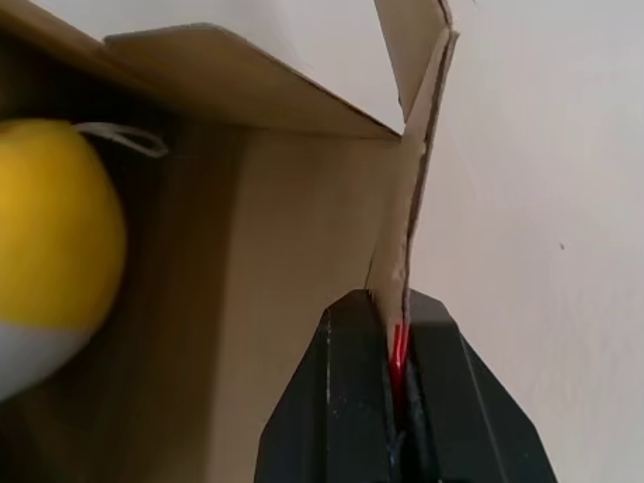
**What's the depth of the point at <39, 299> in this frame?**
0.128 m

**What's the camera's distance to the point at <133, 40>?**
0.112 m

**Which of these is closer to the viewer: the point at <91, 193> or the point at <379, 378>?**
the point at <379, 378>

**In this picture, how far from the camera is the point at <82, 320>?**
0.139 m

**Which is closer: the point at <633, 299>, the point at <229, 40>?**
the point at <229, 40>

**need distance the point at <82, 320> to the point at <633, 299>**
0.155 m

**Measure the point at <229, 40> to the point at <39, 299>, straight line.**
0.075 m

